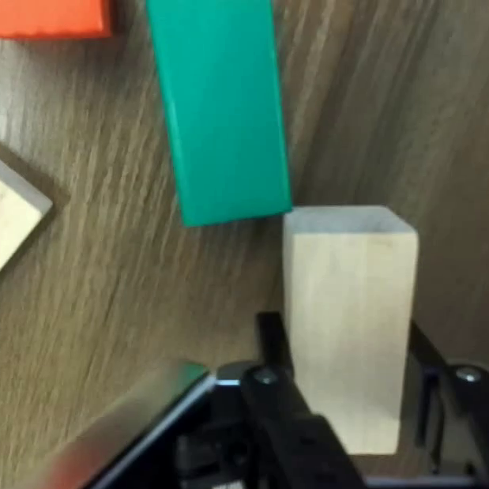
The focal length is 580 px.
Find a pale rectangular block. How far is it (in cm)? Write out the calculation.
Pixel: (351, 316)
Edge pixels: (286, 330), (408, 330)
Size in the image = 408 - 286 = 122 px
True size ≈ 3.2 cm
Depth = focal length * true size / size in the image = 580 * 3.2 / 122 = 15.2 cm
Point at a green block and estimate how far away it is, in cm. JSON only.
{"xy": [221, 111], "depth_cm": 14.8}
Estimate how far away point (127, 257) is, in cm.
18.6
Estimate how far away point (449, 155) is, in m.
0.181
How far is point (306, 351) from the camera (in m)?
0.153
